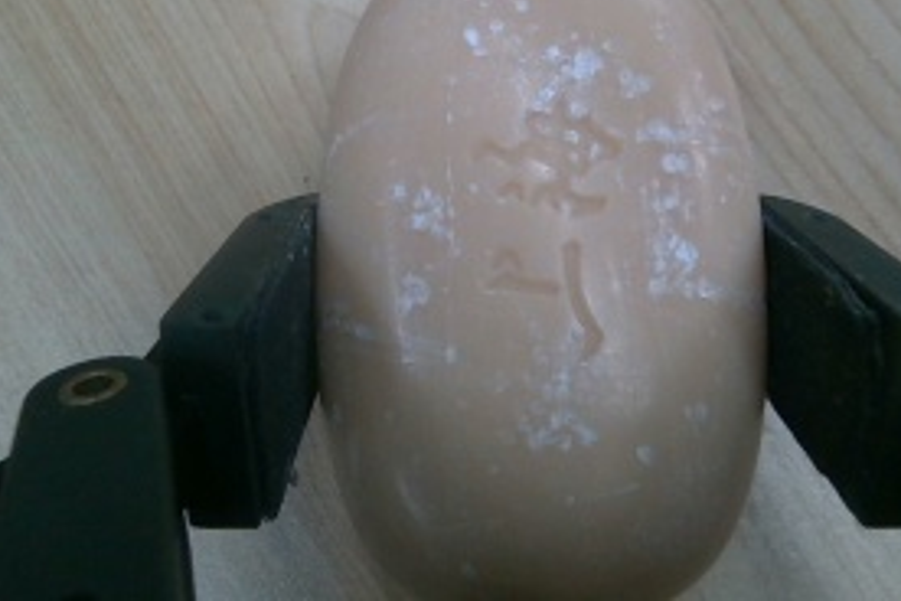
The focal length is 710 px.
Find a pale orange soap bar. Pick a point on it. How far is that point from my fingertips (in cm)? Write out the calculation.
Where the fingertips would meet: pixel (534, 249), depth ≈ 11.2 cm
Pale orange soap bar: pixel (540, 243), depth ≈ 7.2 cm
Ahead = object depth − fingertip depth = 7.2 − 11.2 = -4.0 cm
Right of the fingertips ≈ -0.3 cm
Down from the fingertips ≈ -0.3 cm
Total distance = √(ahead² + right² + down²) = √((-4.0)² + (-0.3)² + (-0.3)²) = 4.0 cm
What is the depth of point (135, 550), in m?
0.049
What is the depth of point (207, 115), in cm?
11.4
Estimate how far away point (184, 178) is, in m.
0.112
